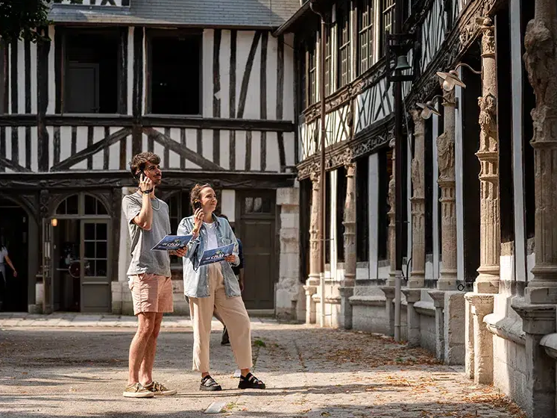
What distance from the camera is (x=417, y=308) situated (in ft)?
49.7

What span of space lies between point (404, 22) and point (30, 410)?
34.8 ft

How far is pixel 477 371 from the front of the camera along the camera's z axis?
1021 centimetres

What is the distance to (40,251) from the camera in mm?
25947

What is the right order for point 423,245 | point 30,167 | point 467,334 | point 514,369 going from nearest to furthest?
point 514,369, point 467,334, point 423,245, point 30,167

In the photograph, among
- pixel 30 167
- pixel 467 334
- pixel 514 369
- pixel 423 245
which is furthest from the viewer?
pixel 30 167

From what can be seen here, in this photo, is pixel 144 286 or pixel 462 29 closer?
pixel 144 286

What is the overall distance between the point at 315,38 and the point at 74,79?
5.25 meters

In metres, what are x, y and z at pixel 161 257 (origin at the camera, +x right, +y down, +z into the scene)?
(-0.86, 0.35, 9.30)

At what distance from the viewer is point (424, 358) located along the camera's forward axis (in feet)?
43.8

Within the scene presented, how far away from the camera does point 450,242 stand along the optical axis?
13.1m

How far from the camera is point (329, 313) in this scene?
22.8 m

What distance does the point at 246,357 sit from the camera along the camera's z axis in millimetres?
9911

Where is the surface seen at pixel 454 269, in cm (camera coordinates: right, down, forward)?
(181, 63, 1301)

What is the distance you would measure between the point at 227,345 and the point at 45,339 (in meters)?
2.79

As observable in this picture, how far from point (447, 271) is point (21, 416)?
6.12 metres

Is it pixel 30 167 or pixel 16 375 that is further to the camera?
pixel 30 167

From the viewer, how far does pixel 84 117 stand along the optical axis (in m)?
25.8

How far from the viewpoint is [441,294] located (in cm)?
1287

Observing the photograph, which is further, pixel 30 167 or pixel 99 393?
pixel 30 167

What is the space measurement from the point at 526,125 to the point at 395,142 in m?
9.43

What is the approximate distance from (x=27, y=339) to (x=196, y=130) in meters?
9.60

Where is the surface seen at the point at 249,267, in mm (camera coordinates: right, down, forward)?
(-608, 1224, 26511)
